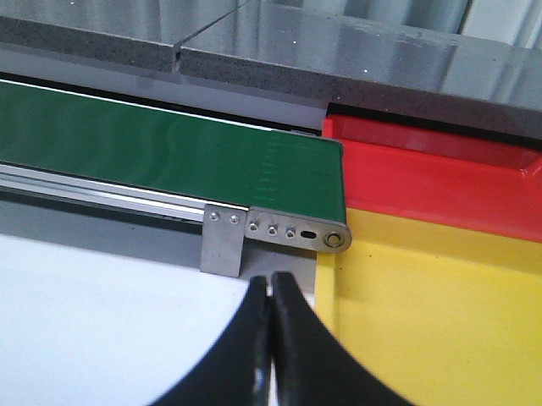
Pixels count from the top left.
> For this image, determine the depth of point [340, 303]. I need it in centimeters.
33.9 cm.
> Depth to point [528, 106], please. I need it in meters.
0.570 m.
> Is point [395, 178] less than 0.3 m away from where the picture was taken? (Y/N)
N.
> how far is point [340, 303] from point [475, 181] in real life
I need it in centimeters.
33.0 cm.
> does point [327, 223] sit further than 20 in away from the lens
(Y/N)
N.
